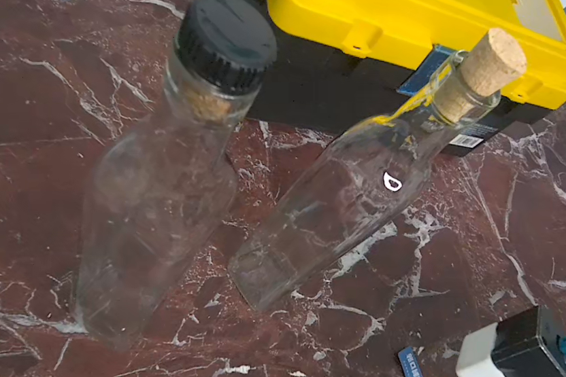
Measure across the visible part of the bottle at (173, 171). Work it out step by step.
True size ~ 5.2 cm
Edge pixels: (119, 140), (229, 204)
Apparent size = sqrt((229 - 119)**2 + (204 - 140)**2) = 127 px
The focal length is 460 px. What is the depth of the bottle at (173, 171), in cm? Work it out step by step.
Distance = focal length * true size / apparent size = 460 * 5.2 / 127 = 18.8 cm
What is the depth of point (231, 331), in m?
0.38
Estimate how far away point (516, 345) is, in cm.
20.8
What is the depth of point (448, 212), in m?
0.57
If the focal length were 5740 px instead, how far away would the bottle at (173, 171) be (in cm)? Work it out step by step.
Distance = focal length * true size / apparent size = 5740 * 5.2 / 127 = 235.0 cm
